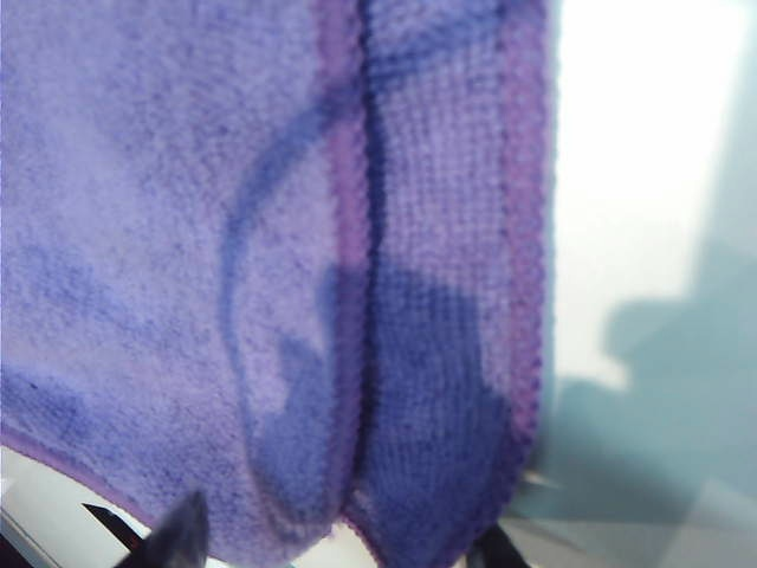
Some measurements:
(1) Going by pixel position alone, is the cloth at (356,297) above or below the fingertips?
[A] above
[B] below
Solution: A
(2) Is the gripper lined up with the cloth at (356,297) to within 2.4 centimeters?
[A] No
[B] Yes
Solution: A
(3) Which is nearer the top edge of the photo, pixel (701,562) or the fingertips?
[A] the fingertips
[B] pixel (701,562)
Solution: A
